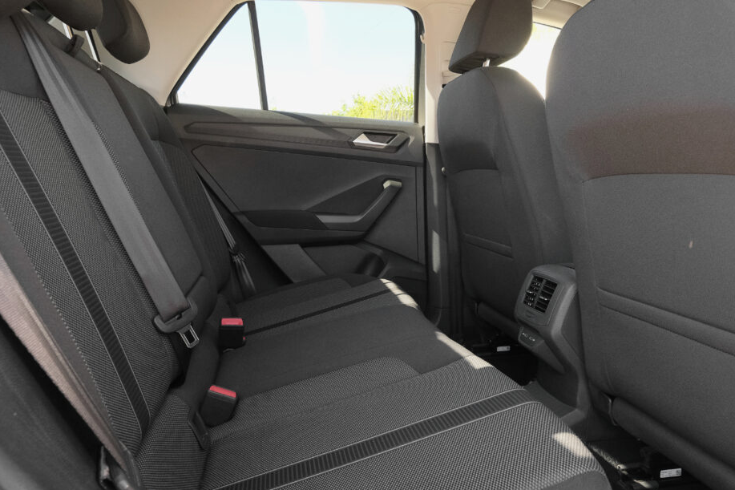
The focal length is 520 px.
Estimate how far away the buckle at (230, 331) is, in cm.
108.0
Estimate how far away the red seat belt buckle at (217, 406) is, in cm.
80.5
